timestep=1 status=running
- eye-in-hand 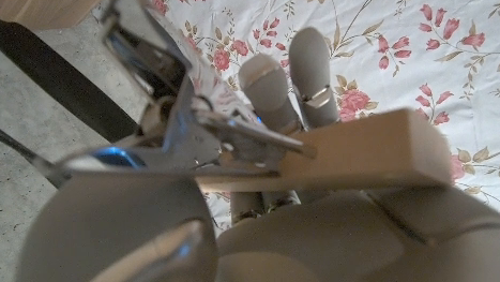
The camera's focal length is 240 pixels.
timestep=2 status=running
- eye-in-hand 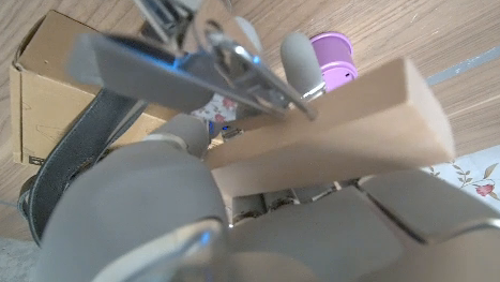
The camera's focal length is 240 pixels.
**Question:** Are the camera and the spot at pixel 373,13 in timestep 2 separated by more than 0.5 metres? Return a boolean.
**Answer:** False

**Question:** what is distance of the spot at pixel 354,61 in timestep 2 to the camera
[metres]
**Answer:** 0.271

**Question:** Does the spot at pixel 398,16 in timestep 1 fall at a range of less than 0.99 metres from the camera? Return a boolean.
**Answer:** True

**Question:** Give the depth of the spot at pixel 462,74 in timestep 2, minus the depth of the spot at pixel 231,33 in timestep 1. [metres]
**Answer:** -0.282

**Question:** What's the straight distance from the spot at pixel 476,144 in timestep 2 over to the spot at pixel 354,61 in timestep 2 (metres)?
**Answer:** 0.359

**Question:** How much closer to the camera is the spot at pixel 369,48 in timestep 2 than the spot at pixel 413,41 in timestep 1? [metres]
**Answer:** 0.158

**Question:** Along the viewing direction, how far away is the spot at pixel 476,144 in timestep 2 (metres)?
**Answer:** 0.437

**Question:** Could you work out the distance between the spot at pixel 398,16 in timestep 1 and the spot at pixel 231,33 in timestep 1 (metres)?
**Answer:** 0.348

